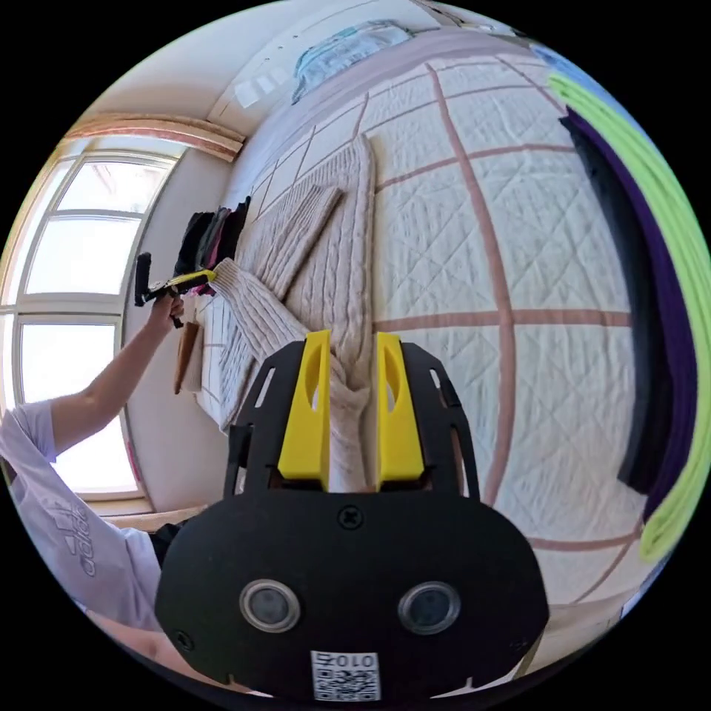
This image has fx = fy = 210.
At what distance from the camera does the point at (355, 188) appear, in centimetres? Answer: 23
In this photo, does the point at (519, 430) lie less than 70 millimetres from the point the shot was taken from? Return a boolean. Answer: False
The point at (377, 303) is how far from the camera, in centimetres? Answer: 21
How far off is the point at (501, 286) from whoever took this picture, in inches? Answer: 5
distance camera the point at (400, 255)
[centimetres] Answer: 19
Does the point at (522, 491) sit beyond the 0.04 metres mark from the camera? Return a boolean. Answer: True
